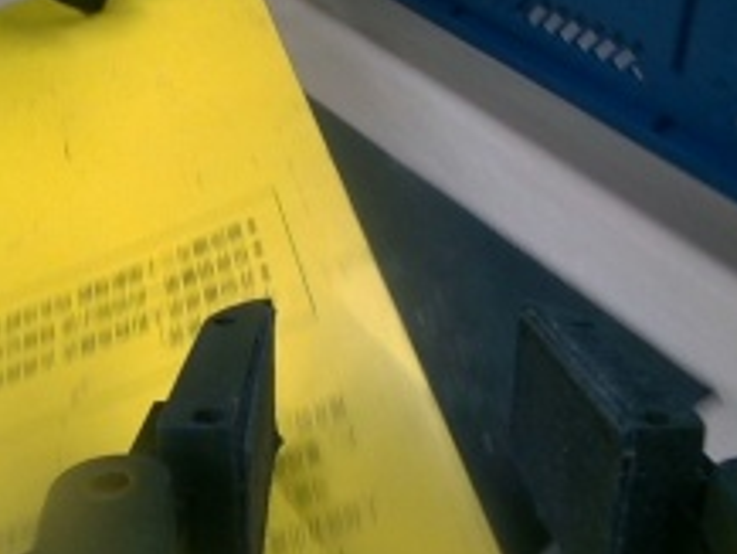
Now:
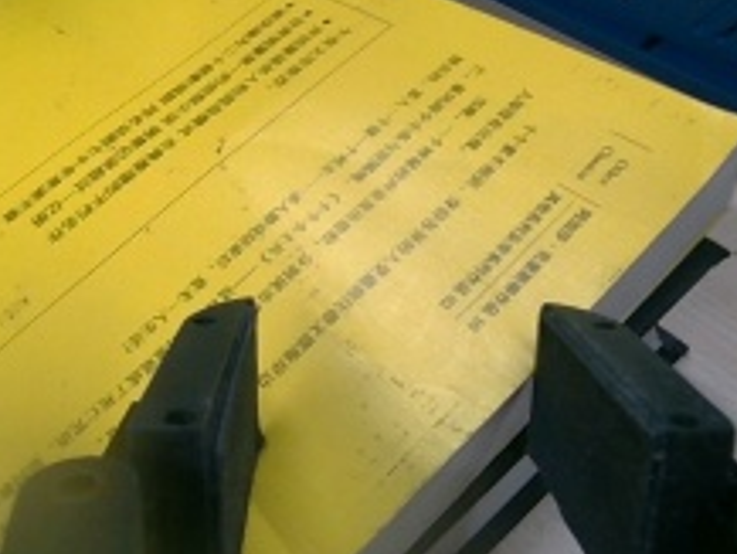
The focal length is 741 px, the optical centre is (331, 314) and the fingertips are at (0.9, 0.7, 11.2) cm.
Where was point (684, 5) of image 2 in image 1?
[698, 92]
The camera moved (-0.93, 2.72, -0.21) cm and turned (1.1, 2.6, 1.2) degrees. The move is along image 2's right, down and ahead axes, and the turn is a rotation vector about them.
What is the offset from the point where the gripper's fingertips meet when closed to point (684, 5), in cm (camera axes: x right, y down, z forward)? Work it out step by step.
In image 1: (698, 92)
Lens distortion: small
With the camera's turn undone = (698, 92) rotated by (-1.1, -2.6, -1.2) degrees = (651, 105)
Parallax in y = 105 - 5 = 100 px
Pixels from centre = 105 - 314 = -209 px
Depth = (focal length · move down - pixels from centre · move ahead) / parallax = (741 · 2.72 - (-209) · (-0.21)) / 100 = (2015.52 - 43.89) / 100 = 1971.63 / 100 = 19.7 cm
Right of the camera ≈ 9.5 cm
Down from the camera ≈ -8.4 cm
From the fingertips = (right, down, depth) - fingertips = (9.5, -8.4, 19.7) - (0.9, 0.7, 11.2) = (8.6, -9.1, 8.5) cm
Is that point where the fingertips would close? no
